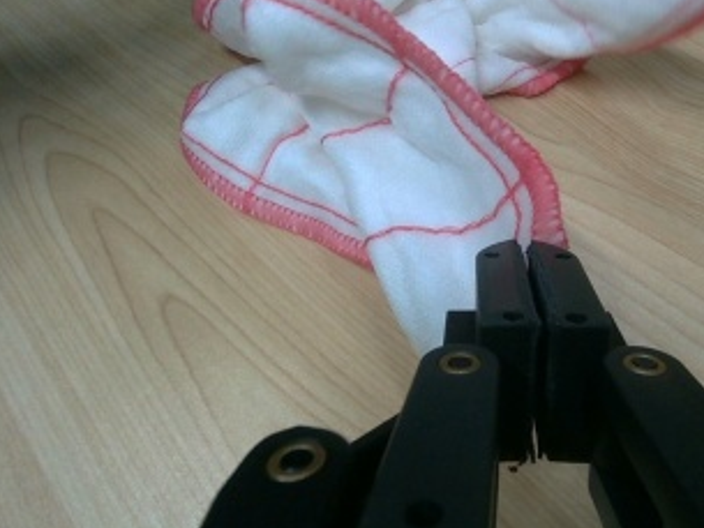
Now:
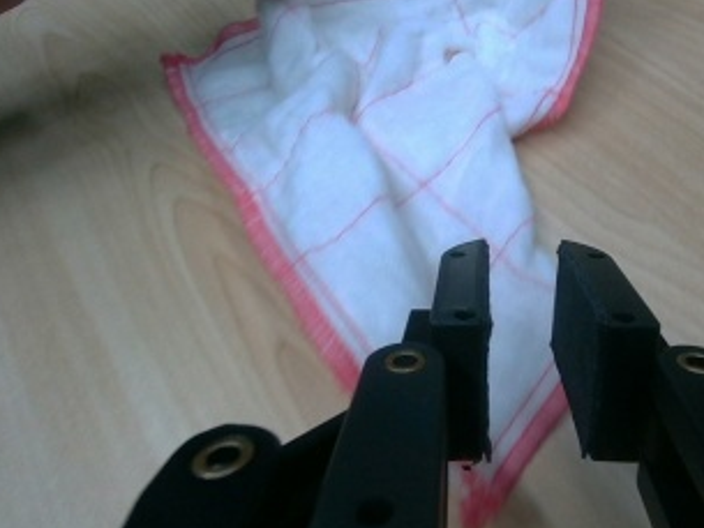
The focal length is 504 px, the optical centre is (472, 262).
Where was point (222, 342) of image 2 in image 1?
[100, 299]
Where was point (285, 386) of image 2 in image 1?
[169, 339]
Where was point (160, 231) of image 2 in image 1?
[30, 187]
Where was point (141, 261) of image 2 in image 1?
[7, 220]
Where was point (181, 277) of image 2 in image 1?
[54, 234]
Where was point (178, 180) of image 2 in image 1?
[53, 132]
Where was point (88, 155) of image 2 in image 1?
out of view
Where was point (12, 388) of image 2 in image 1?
out of view
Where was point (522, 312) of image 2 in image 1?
hidden
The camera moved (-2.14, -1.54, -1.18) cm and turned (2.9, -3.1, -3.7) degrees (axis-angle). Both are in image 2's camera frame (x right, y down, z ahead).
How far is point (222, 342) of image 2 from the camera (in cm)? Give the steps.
Same point in image 1: (100, 299)
Lens distortion: small
Corrected for the turn = (100, 299) rotated by (-2.9, 3.1, 3.7) degrees = (137, 300)
Parallax in x = 137 - 222 = -85 px
Pixels from centre = 137 - 472 = -335 px
Depth = (focal length * move right - pixels from centre * move ahead) / parallax = (504 * (-2.14) - (-335) * (-1.18)) / (-85) = (-1078.56 - 395.3) / (-85) = -1473.86 / (-85) = 17.3 cm
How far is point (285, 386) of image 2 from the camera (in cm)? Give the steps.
Same point in image 1: (169, 339)
Lens distortion: small
Corrected for the turn = (169, 339) rotated by (-2.9, 3.1, 3.7) degrees = (198, 344)
Parallax in x = 198 - 285 = -87 px
Pixels from centre = 198 - 472 = -274 px
Depth = (focal length * move right - pixels from centre * move ahead) / parallax = (504 * (-2.14) - (-274) * (-1.18)) / (-87) = (-1078.56 - 323.32) / (-87) = -1401.88 / (-87) = 16.1 cm
